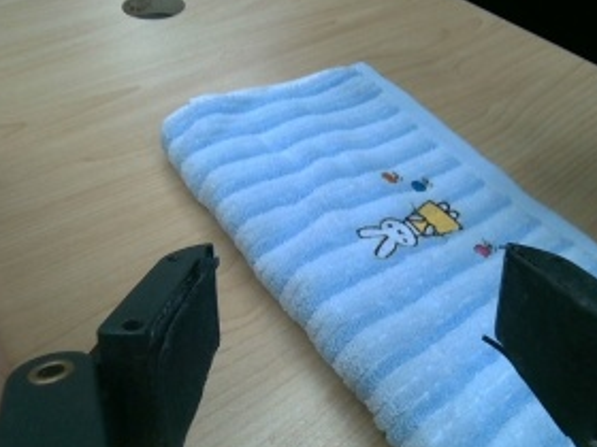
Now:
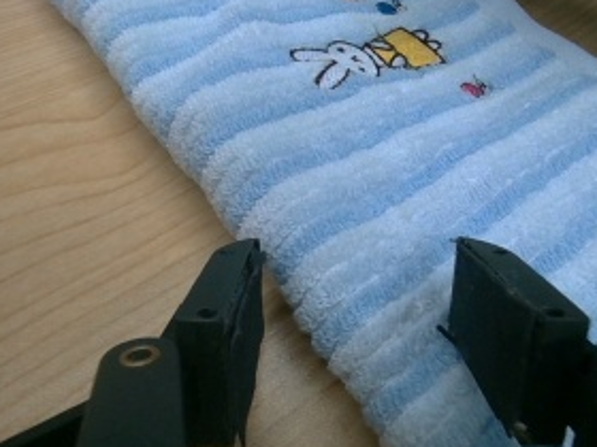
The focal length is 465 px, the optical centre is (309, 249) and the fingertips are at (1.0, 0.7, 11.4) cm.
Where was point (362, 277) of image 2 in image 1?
[418, 394]
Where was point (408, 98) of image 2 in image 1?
[438, 262]
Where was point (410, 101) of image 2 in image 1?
[439, 264]
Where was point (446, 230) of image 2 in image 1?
[470, 360]
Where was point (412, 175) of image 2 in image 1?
[444, 321]
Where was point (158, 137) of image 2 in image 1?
[273, 294]
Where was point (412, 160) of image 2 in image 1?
[443, 310]
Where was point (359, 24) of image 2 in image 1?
[400, 203]
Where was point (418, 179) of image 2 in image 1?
[448, 325]
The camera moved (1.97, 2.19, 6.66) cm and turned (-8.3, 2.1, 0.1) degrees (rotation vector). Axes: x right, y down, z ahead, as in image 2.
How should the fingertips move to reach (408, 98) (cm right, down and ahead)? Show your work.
In image 1: (438, 262)
Lens distortion: small
Without the rotation = (438, 262) rotated by (8.3, -2.1, -0.1) degrees = (421, 194)
Shift in y = 194 - 98 = 96 px
Pixels from centre = 194 - 249 = -55 px
Depth = (focal length * move down - pixels from centre * move ahead) / shift = (465 * 2.19 - (-55) * 6.66) / 96 = (1018.35 - (-366.3)) / 96 = 1384.65 / 96 = 14.4 cm
Right of the camera = (x - centre x) * depth / focal length = (408 - 309) * 14.4 / 465 = 3.1 cm
Down from the camera = (y - centre y) * depth / focal length = (98 - 249) * 14.4 / 465 = -4.7 cm
From the fingertips = (right, down, depth) - fingertips = (3.1, -4.7, 14.4) - (1.0, 0.7, 11.4) = (2.1, -5.4, 3.0) cm
Would closing now pinch that exact spot? no
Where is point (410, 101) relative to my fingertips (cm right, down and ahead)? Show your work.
In image 1: (439, 264)
Lens distortion: small
Without the rotation = (439, 264) rotated by (8.3, -2.1, -0.1) degrees = (421, 196)
Shift in y = 196 - 101 = 95 px
Pixels from centre = 196 - 249 = -53 px
Depth = (focal length * move down - pixels from centre * move ahead) / shift = (465 * 2.19 - (-53) * 6.66) / 95 = (1018.35 - (-352.98)) / 95 = 1371.33 / 95 = 14.4 cm
Right of the camera = (x - centre x) * depth / focal length = (410 - 309) * 14.4 / 465 = 3.1 cm
Down from the camera = (y - centre y) * depth / focal length = (101 - 249) * 14.4 / 465 = -4.6 cm
From the fingertips = (right, down, depth) - fingertips = (3.1, -4.6, 14.4) - (1.0, 0.7, 11.4) = (2.1, -5.3, 3.0) cm
Would closing now pinch that exact spot? no
